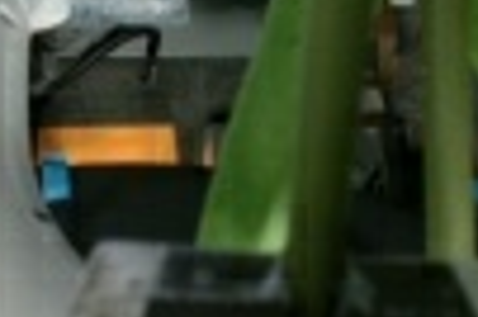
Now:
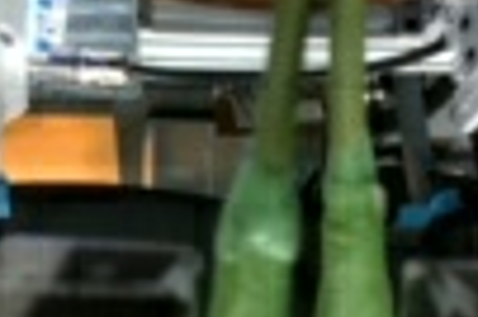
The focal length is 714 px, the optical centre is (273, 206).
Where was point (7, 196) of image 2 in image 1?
[66, 175]
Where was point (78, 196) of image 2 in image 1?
[135, 173]
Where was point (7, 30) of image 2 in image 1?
out of view
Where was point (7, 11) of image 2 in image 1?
out of view
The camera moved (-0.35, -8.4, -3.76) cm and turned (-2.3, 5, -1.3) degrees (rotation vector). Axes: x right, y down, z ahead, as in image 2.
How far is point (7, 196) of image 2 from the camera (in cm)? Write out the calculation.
Match in image 1: (66, 175)
Lens distortion: small
With the camera's turn undone = (66, 175) rotated by (2.3, -5, 1.3) degrees = (-3, 139)
Parallax in y = 139 − 196 = -57 px
Pixels from centre = 139 − 206 = -67 px
Depth = (focal length × move down − pixels from centre × move ahead) / parallax = (714 × (-8.4) − (-67) × (-3.76)) / (-57) = (-5997.6 − 251.92) / (-57) = -6249.52 / (-57) = 109.6 cm
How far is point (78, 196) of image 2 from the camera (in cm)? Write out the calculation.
Match in image 1: (135, 173)
Lens distortion: small
With the camera's turn undone = (135, 173) rotated by (2.3, -5, 1.3) degrees = (70, 139)
Parallax in y = 139 − 196 = -57 px
Pixels from centre = 139 − 206 = -67 px
Depth = (focal length × move down − pixels from centre × move ahead) / parallax = (714 × (-8.4) − (-67) × (-3.76)) / (-57) = (-5997.6 − 251.92) / (-57) = -6249.52 / (-57) = 109.6 cm
